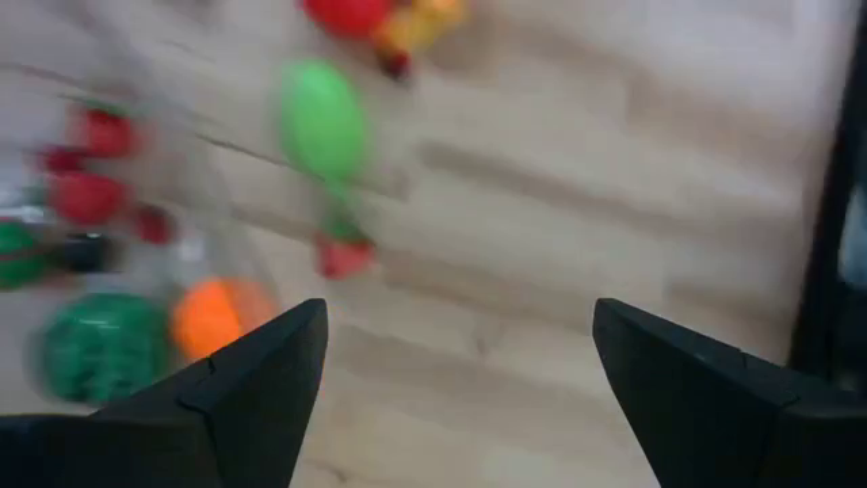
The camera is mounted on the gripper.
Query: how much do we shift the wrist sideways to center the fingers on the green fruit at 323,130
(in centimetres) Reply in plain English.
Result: 7.2 centimeters left to line up with the green fruit at 323,130.
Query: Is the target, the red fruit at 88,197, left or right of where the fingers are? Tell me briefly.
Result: Left!
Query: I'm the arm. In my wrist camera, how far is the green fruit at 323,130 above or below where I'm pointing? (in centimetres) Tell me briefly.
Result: 2.6 centimeters up in the tool frame.
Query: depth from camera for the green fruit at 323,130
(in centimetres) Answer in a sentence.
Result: I'd say 25.0 centimeters.
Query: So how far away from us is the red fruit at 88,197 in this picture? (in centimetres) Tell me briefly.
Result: Maybe 25.6 centimeters.
